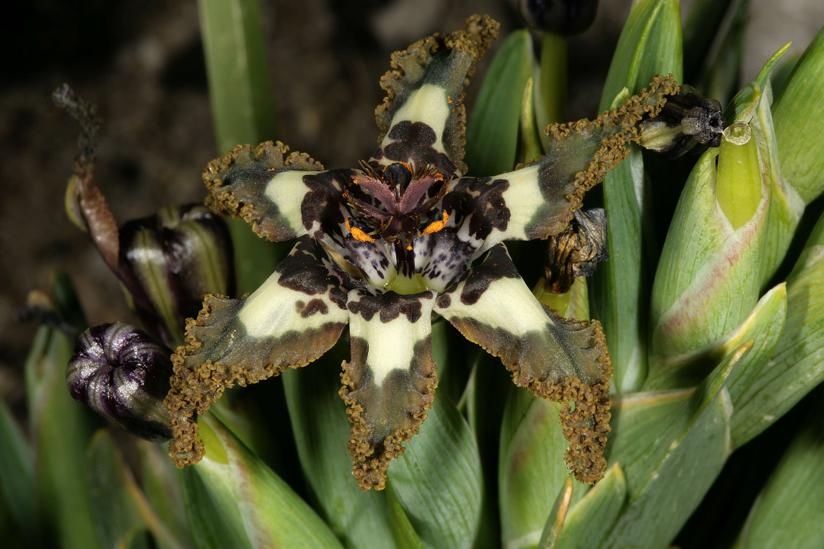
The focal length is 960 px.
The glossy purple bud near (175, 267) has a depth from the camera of 10 centimeters.
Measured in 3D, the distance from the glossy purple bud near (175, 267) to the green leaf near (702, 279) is 5 centimeters.
